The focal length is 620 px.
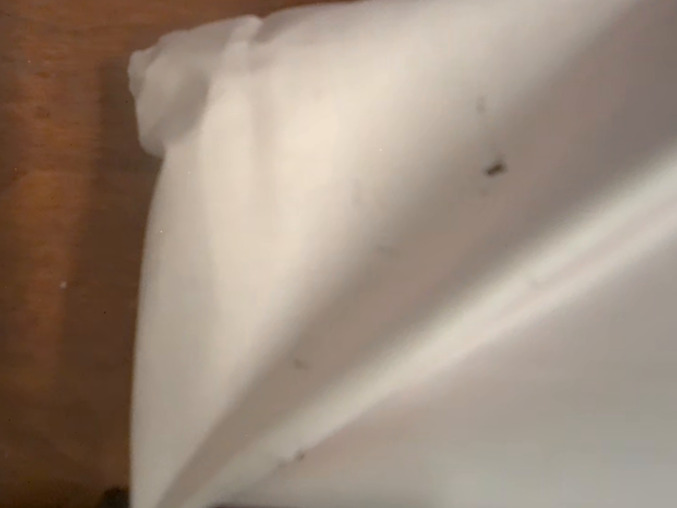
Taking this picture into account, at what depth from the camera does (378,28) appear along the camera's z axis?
3.91 inches

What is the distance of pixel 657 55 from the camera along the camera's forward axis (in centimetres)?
10.2

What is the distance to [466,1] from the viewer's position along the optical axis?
0.101 meters

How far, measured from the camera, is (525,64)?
0.337 feet

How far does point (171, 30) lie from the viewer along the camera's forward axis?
4.40 inches

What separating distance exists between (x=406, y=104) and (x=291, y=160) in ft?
0.062

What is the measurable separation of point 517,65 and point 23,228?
0.097 meters

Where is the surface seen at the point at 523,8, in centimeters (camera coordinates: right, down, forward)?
(2.6, -3.5, 10.1)

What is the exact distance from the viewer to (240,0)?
11.0 centimetres

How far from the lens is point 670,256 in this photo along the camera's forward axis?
0.335 feet

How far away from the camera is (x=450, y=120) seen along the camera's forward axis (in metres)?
0.102

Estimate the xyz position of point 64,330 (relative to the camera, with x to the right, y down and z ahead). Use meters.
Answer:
(-0.058, 0.016, 0.127)

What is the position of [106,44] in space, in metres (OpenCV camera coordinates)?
(-0.045, -0.038, 0.113)

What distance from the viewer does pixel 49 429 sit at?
13.3 cm
